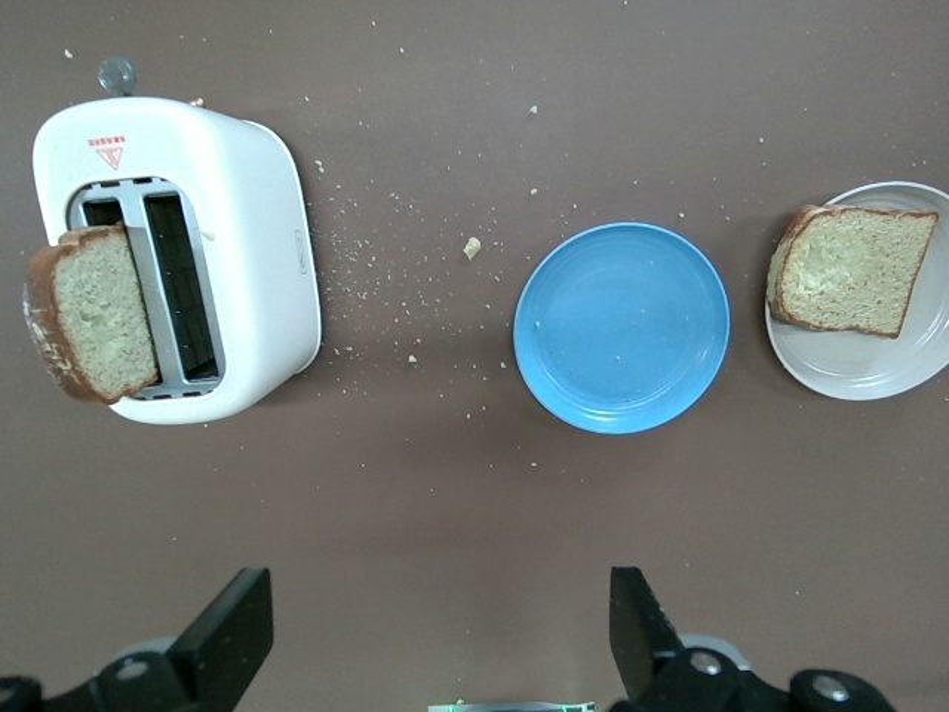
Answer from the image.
**If a plan requires the toaster to be left of the gripper in the camera view, is that requirement met?**
Yes

**If the camera pans left, will the toaster drift toward the middle of the frame?**
Yes

